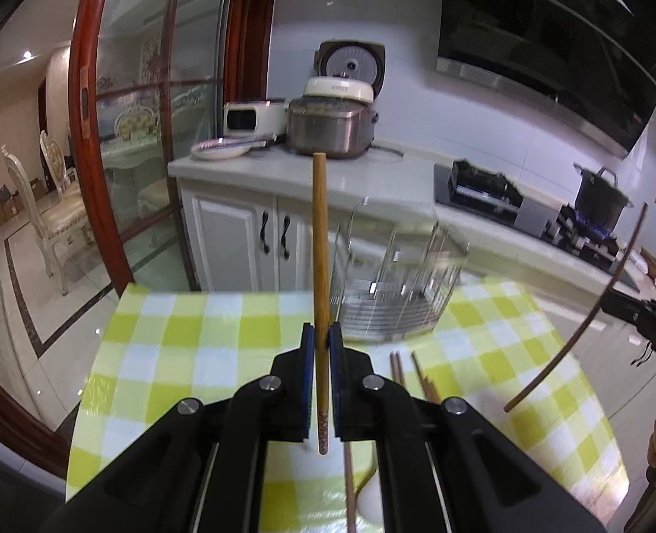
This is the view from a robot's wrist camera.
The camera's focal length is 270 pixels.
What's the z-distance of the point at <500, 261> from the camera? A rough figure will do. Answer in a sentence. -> The depth is 0.50 metres.
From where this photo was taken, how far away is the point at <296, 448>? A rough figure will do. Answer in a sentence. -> It's about 0.23 metres away.
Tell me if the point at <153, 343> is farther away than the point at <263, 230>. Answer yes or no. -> No.
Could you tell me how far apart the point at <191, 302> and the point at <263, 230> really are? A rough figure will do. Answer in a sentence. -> That's roughly 0.36 metres.
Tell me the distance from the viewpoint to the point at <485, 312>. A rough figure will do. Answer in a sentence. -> Its depth is about 0.42 metres.
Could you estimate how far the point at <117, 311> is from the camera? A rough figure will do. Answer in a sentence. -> It's 0.33 metres away.
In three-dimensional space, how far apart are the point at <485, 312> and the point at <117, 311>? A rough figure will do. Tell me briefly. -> Straight line: 0.63 metres.
